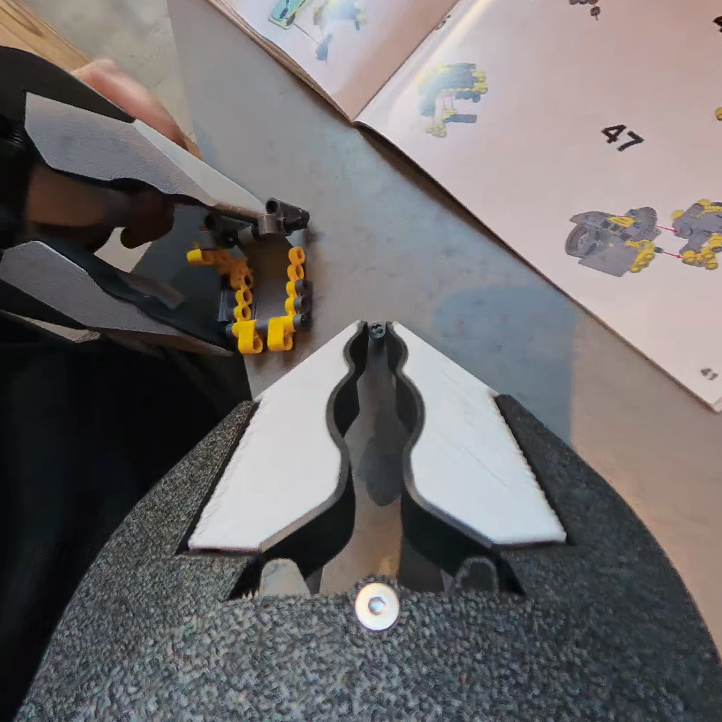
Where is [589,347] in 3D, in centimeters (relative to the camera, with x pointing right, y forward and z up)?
(7.8, 12.3, 0.5)

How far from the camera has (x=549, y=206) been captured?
133mm

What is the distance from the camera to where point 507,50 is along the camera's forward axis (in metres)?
0.140

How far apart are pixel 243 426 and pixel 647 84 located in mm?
170

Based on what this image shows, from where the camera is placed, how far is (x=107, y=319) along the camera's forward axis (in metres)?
0.174

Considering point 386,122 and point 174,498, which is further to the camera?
point 386,122

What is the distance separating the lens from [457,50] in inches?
5.83

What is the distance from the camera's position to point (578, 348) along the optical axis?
124mm

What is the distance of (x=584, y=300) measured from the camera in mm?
125

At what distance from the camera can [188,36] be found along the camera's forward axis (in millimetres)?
248

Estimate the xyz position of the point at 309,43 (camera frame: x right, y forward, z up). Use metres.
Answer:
(-0.023, 0.180, 0.148)

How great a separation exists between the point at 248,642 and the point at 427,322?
12.0 cm

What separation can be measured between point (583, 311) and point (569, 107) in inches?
2.92

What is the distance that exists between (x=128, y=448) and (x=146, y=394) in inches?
2.04

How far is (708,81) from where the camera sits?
118mm

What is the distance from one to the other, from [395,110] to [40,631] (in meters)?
0.286

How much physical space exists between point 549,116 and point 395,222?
67 millimetres

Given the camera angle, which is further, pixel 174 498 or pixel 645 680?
pixel 174 498

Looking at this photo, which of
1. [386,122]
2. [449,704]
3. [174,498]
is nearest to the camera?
[449,704]

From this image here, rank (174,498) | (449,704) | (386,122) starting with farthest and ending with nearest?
(386,122), (174,498), (449,704)

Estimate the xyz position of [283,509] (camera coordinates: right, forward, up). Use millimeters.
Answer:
(-14, 69, -27)

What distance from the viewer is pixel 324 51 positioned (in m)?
0.177
